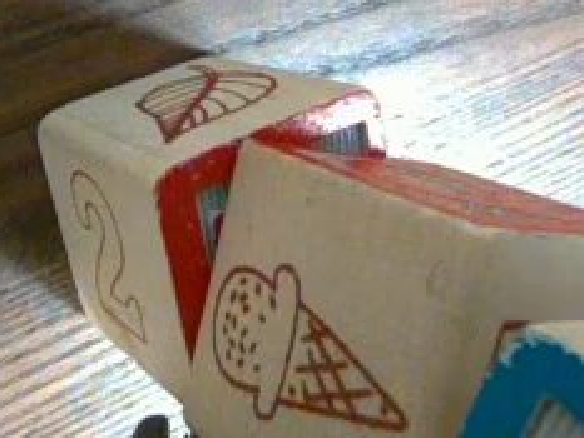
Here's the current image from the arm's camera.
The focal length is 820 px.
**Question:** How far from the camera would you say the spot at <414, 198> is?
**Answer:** About 2.7 in.

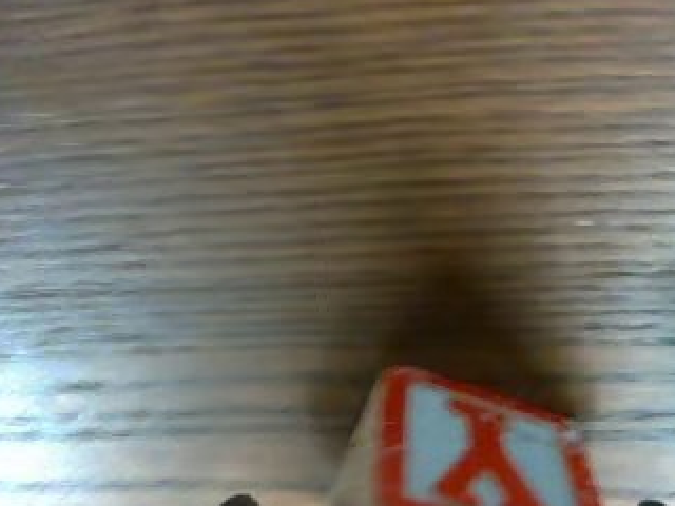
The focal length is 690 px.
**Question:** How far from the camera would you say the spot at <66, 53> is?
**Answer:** About 3.4 in.

